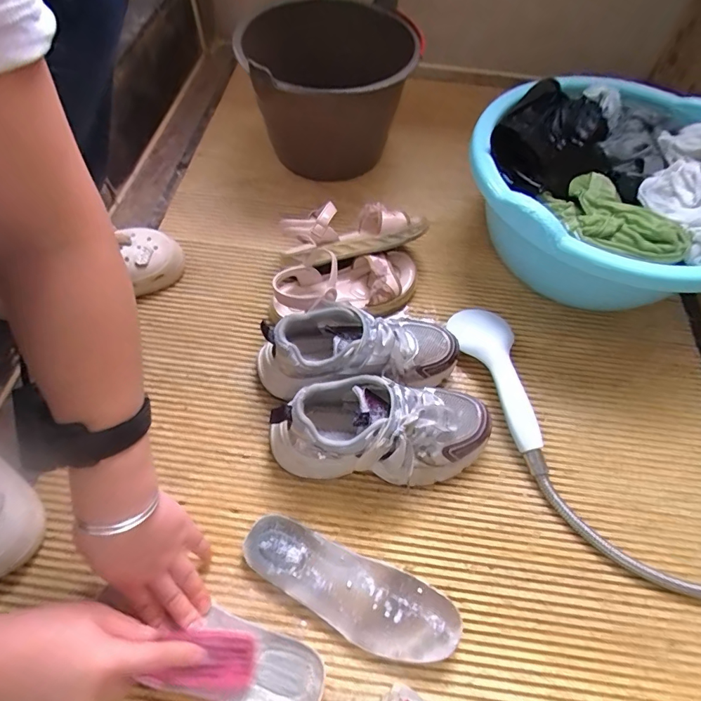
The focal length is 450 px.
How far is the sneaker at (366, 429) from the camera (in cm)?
48.3
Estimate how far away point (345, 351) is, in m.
0.49
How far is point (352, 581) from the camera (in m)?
0.43
